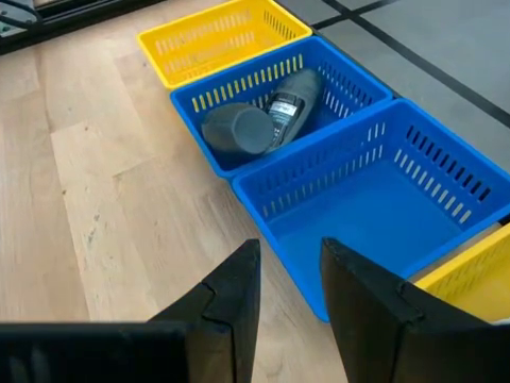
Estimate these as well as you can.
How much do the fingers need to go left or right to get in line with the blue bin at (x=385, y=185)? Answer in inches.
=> 3.8 to the right
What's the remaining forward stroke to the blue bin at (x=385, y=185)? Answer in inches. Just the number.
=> 6.9
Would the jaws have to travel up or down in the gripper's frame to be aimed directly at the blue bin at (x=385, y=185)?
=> down
